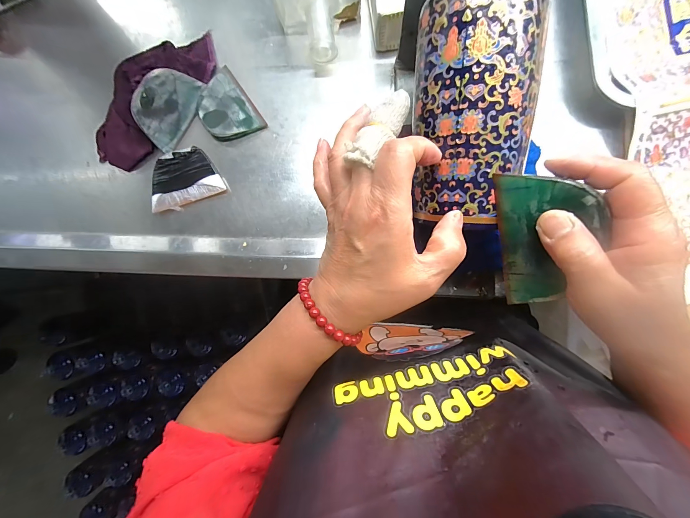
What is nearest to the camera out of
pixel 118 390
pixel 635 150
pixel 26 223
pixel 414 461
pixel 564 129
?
pixel 414 461

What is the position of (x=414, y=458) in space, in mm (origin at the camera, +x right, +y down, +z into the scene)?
(40, 115, 168)

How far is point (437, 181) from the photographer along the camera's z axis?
0.680 feet

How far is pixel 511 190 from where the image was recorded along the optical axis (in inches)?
7.58

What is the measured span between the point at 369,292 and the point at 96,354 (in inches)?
37.53

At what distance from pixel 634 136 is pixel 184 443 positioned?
0.491m

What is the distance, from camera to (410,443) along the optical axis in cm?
17.6

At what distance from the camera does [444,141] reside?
19.8 centimetres

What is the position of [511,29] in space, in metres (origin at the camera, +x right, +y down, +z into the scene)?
(0.098, -0.135, 0.173)

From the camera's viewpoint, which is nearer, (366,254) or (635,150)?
(366,254)

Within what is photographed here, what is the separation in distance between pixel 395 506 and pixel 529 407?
3.42 inches

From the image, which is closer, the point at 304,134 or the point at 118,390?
the point at 304,134

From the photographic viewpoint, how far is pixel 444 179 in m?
0.203

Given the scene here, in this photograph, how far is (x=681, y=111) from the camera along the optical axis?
271mm

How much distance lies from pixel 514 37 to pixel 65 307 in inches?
57.97

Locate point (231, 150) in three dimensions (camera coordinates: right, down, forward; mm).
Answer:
(-128, -122, 331)

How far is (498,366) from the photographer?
0.660ft

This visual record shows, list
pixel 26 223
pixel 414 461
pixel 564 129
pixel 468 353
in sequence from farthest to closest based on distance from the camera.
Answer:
pixel 26 223 > pixel 564 129 > pixel 468 353 > pixel 414 461

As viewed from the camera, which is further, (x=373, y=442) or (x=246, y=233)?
(x=246, y=233)

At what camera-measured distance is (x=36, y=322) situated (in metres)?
0.974

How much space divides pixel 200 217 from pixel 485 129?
0.295 m

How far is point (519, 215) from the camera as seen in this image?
19.4 centimetres

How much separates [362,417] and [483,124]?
205 mm
